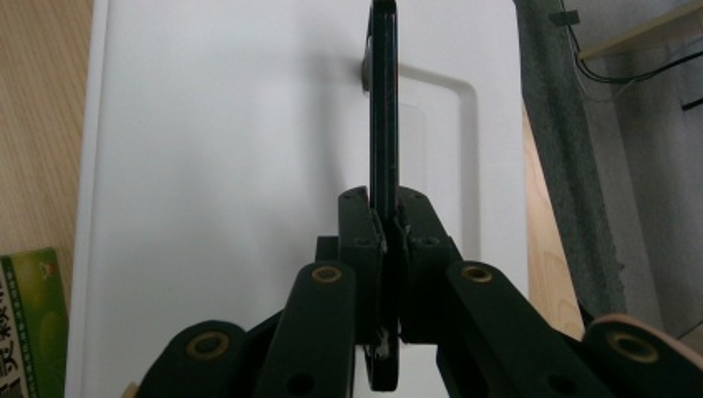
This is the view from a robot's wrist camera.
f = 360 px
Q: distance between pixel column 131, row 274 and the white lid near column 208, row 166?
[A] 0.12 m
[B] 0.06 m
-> B
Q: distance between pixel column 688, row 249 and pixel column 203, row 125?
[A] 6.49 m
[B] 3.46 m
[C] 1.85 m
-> C
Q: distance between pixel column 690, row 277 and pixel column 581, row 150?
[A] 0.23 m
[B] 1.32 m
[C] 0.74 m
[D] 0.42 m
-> C
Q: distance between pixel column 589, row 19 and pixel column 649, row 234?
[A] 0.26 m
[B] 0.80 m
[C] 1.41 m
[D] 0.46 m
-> B
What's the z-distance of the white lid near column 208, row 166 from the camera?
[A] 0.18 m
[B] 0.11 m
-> A
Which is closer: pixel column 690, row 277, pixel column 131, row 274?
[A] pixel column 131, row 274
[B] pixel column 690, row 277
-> A
